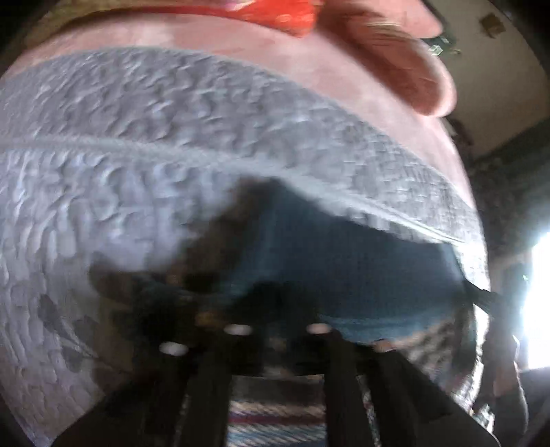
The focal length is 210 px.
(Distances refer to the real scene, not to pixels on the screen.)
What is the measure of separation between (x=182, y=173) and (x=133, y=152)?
0.040m

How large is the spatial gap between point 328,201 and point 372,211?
58mm

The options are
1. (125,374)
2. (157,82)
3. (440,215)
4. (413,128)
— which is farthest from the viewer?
(413,128)

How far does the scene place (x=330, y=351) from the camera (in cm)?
6.7

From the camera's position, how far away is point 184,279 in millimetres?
111

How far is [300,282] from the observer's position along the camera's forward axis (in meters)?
0.122

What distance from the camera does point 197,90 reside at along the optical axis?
144 mm

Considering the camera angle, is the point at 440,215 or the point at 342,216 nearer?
the point at 342,216

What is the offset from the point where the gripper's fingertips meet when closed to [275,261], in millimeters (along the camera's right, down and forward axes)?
(0, -18, -11)

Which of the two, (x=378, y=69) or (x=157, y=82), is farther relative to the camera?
(x=378, y=69)

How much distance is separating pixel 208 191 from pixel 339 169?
0.412 ft

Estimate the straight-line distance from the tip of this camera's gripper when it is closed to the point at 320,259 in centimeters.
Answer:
3.4

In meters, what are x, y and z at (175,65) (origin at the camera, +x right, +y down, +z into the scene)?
(-0.097, -0.164, 0.140)

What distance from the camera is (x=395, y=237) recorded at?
19.4 cm

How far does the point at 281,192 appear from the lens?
0.462ft

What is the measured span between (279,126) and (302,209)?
3.30 inches

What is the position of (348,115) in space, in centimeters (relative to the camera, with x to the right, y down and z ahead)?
(9.6, -15.3, 23.3)

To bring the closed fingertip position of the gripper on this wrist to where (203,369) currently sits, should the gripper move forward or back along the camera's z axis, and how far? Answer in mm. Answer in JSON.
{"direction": "back", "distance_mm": 72}

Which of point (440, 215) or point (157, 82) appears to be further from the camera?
point (440, 215)

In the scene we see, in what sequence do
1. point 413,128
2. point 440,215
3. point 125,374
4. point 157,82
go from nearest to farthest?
point 125,374 → point 157,82 → point 440,215 → point 413,128

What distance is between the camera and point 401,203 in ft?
0.758

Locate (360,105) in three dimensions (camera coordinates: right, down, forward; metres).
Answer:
(0.131, -0.196, 0.264)

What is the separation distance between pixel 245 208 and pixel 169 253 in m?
0.057

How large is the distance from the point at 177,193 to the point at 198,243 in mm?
34

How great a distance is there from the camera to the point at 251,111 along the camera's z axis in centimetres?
16.1

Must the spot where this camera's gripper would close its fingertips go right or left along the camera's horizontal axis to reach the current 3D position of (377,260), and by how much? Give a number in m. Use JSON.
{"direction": "right", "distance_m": 0.086}

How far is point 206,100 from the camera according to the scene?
0.475ft
